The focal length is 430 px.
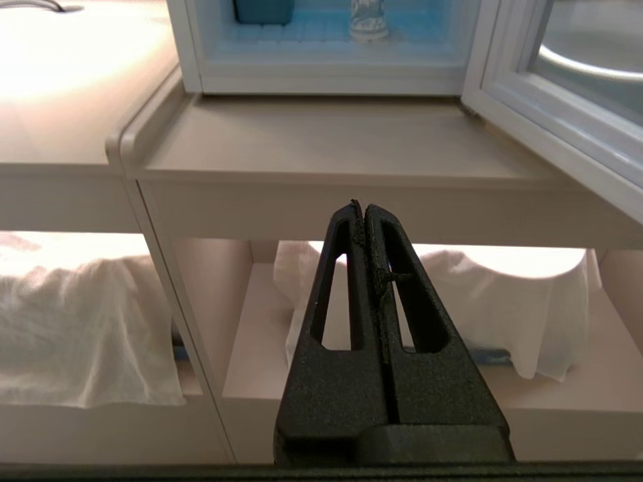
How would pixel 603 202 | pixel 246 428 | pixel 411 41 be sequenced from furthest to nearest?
pixel 246 428, pixel 411 41, pixel 603 202

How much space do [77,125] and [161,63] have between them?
0.693 ft

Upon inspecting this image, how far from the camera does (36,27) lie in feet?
2.71

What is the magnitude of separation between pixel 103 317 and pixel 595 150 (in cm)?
76.3

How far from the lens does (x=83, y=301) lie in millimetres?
763

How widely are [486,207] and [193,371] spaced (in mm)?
612

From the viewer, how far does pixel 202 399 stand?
80.8 centimetres

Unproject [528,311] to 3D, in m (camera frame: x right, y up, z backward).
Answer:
(0.337, -0.115, -0.706)

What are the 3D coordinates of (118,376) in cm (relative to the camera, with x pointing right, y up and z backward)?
(-36.5, -24.4, -78.7)

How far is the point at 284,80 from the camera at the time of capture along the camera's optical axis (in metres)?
0.54

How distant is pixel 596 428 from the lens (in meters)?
0.82

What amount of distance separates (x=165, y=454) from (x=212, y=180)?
30.64 inches

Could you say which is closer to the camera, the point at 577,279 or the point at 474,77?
the point at 474,77

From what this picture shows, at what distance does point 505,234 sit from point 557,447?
63.9 cm

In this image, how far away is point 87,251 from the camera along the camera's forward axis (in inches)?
30.41

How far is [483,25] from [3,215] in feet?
1.89

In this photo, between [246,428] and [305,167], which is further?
[246,428]

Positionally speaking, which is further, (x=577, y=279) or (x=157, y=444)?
(x=157, y=444)

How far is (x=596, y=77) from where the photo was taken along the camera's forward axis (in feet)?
1.64

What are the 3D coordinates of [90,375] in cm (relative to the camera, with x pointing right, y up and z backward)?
(-41.7, -24.3, -79.0)

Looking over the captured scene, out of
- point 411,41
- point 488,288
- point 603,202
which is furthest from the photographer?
point 488,288

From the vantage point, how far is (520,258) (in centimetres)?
69.4

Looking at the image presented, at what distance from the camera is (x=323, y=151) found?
0.47 m
